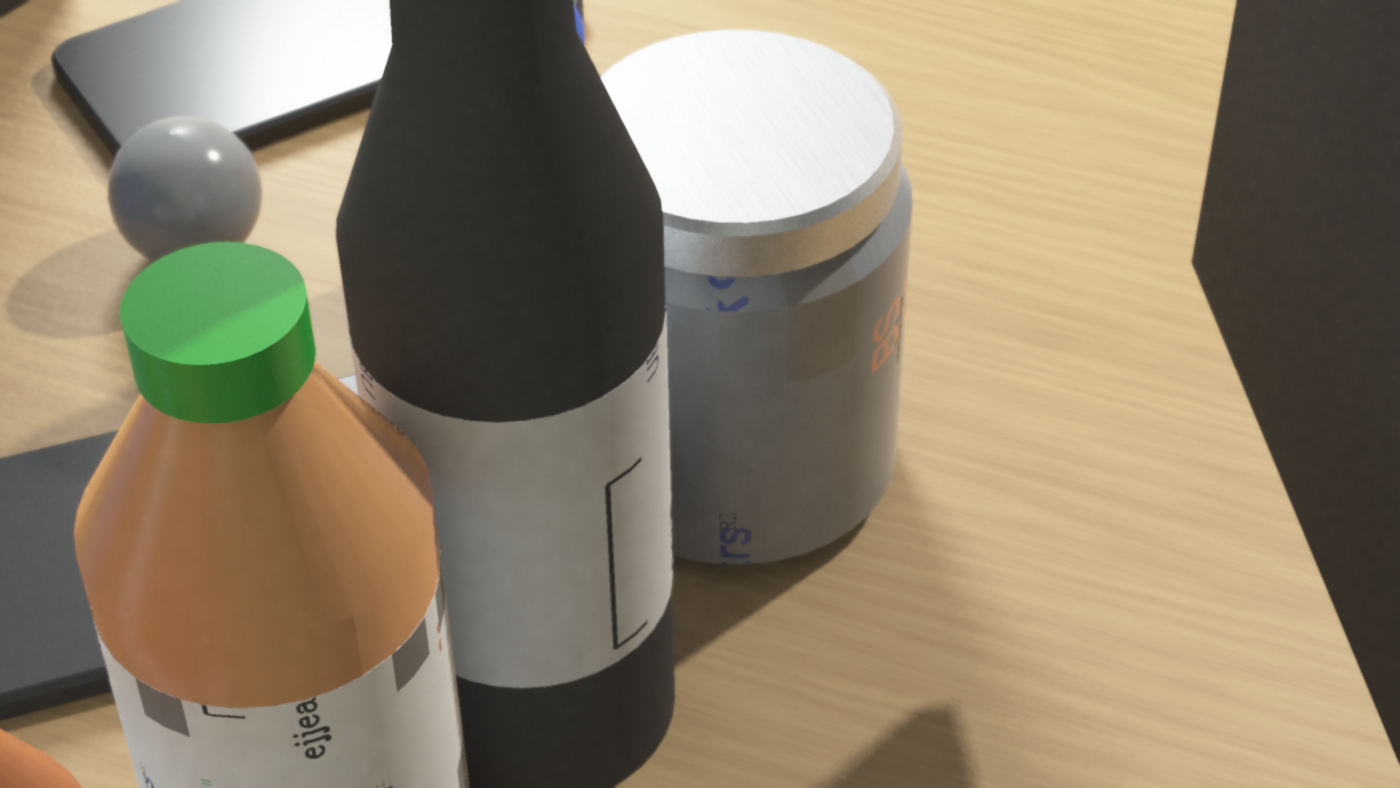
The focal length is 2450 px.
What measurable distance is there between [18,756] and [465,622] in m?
0.119

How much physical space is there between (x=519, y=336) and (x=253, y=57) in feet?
1.000

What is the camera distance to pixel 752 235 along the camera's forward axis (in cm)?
49.9

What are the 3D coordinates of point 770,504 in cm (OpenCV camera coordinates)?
(1.6, 2.5, 55.1)

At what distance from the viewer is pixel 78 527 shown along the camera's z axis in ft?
1.395

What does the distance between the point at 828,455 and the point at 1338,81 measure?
161 mm

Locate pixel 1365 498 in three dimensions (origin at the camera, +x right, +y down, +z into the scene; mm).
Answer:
(118, 18, 433)

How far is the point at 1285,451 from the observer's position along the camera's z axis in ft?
1.556

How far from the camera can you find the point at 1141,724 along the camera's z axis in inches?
21.12

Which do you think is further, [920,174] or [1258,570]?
[920,174]

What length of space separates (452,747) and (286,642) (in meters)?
0.066

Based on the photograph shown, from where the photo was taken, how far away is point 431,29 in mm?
402

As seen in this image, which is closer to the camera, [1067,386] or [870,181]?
[870,181]

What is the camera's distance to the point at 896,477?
1.941 ft

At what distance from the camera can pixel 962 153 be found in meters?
0.682

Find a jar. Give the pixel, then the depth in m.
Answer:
(774, 285), 0.510 m

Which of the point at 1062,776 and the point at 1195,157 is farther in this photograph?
the point at 1195,157

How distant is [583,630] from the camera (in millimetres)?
486
